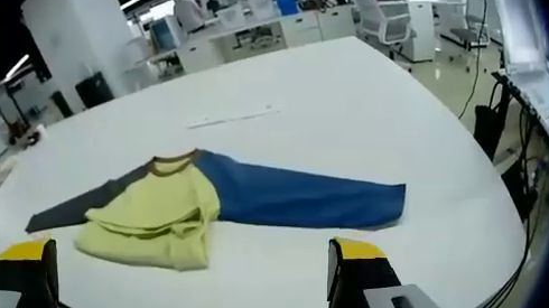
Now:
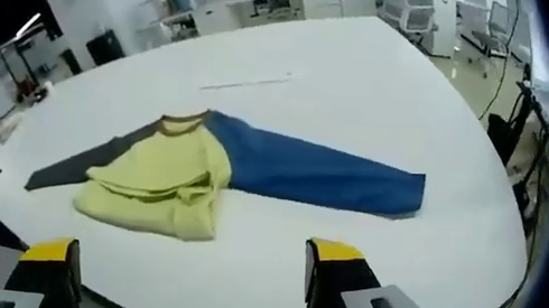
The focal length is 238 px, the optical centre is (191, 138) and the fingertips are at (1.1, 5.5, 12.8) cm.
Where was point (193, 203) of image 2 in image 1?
[186, 236]
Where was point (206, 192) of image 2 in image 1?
[198, 226]
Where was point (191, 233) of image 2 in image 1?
[186, 264]
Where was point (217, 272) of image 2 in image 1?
[213, 297]
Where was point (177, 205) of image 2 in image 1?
[172, 239]
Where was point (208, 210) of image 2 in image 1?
[201, 242]
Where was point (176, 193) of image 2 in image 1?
[170, 228]
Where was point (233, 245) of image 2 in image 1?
[227, 272]
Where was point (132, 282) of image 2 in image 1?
out of view
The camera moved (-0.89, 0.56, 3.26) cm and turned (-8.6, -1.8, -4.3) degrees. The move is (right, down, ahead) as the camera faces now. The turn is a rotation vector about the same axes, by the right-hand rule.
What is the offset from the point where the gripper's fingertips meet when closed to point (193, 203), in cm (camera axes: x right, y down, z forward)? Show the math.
Same point in image 1: (186, 236)
Lens distortion: small
With the camera's turn undone = (186, 236) rotated by (8.6, 1.8, 4.3) degrees = (188, 196)
Disparity in y = 196 - 203 = -7 px, too small to triangulate
Depth by eye ≈ 33.4 cm
Right of the camera ≈ 0.4 cm
Down from the camera ≈ 9.3 cm
From the fingertips = (right, down, depth) - fingertips = (0.4, 9.3, 33.4) - (1.1, 5.5, 12.8) = (-0.7, 3.8, 20.6) cm
Between the fingers? no
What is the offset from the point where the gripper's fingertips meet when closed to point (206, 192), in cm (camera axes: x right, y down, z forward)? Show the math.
Same point in image 1: (198, 226)
Lens distortion: small
With the camera's turn undone = (198, 226) rotated by (8.6, 1.8, 4.3) degrees = (200, 188)
Disparity in x = 200 - 206 = -6 px, too small to triangulate
Depth by eye ≈ 33.9 cm
Right of the camera = (x - centre x) · depth / focal length = (206 - 191) · 33.9 / 238 = 2.1 cm
Down from the camera = (y - centre y) · depth / focal length = (192 - 138) · 33.9 / 238 = 7.7 cm
From the fingertips = (right, down, depth) - fingertips = (2.1, 7.7, 33.9) - (1.1, 5.5, 12.8) = (1.0, 2.2, 21.1) cm
Between the fingers? no
